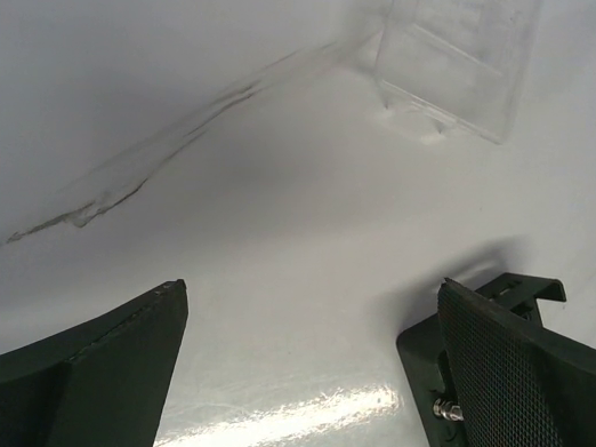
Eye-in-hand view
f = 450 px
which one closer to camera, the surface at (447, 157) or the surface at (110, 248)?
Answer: surface at (110, 248)
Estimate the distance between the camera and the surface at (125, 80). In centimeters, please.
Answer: 18.3
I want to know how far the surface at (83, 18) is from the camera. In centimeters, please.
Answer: 17.7
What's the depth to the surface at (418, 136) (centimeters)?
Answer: 23.1
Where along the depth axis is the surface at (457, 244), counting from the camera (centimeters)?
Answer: 24.3
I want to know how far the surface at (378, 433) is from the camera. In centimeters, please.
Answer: 22.9
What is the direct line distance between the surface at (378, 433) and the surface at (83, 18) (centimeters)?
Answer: 23.3
